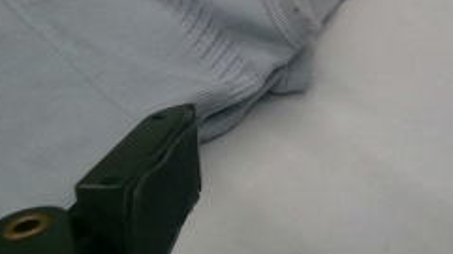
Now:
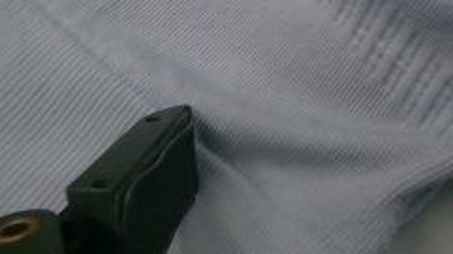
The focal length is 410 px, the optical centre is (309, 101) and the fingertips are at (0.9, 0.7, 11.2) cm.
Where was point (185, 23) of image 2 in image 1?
[90, 18]
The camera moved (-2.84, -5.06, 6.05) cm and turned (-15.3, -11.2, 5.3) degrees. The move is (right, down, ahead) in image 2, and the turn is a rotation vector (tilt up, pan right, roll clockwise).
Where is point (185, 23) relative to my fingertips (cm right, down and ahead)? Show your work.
Match in image 1: (90, 18)
Lens distortion: small
Corrected for the turn = (90, 18) rotated by (15.3, 11.2, -5.3) degrees = (159, -75)
Parallax in y = -75 − 23 = -98 px
Pixels from centre = -75 − 101 = -176 px
Depth = (focal length × move down − pixels from centre × move ahead) ÷ parallax = (410 × (-5.06) − (-176) × 6.05) ÷ (-98) = (-2074.6 − (-1064.8)) ÷ (-98) = -1009.8 ÷ (-98) = 10.3 cm
Right of the camera = (x − centre x) × depth ÷ focal length = (185 − 309) × 10.3 ÷ 410 = -3.1 cm
Down from the camera = (y − centre y) × depth ÷ focal length = (23 − 101) × 10.3 ÷ 410 = -2.0 cm
Offset = (right, down, depth) − fingertips = (-3.1, -2.0, 10.3) − (0.9, 0.7, 11.2) = (-4.0, -2.7, -0.9) cm
Is that point where the fingertips would close? no
